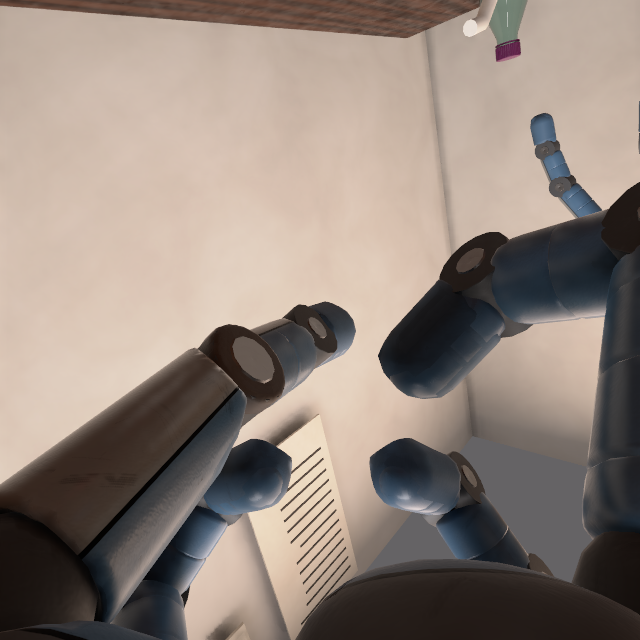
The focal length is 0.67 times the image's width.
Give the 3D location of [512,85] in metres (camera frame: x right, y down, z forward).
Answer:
(0.722, -0.879, 1.640)

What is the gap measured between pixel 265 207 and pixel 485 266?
1.21 meters

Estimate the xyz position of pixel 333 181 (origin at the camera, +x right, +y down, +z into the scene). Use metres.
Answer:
(0.045, -0.460, 1.452)

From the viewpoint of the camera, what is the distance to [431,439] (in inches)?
81.40

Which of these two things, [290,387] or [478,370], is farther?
[478,370]

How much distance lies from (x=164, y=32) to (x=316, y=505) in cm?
138.4

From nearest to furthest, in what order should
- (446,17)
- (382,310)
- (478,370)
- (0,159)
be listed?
(0,159), (446,17), (382,310), (478,370)

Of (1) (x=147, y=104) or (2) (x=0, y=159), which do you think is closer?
(2) (x=0, y=159)

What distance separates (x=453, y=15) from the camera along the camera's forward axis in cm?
119.0

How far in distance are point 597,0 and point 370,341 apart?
1.33 meters

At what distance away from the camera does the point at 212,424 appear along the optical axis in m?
0.08

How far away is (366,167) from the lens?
157.0 cm

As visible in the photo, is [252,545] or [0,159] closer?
[0,159]

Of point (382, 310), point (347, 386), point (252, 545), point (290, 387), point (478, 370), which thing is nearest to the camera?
point (290, 387)

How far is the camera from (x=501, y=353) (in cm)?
209.2

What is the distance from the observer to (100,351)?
0.96 m

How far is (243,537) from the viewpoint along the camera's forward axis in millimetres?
1290

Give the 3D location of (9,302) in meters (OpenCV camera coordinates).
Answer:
(-0.592, -0.033, 0.834)

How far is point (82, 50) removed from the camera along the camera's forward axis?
0.89 metres

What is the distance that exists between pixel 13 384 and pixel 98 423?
965mm

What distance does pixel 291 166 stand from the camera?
4.317 ft

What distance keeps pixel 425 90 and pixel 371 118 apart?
41.3 centimetres

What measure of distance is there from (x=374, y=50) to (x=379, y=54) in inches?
1.18
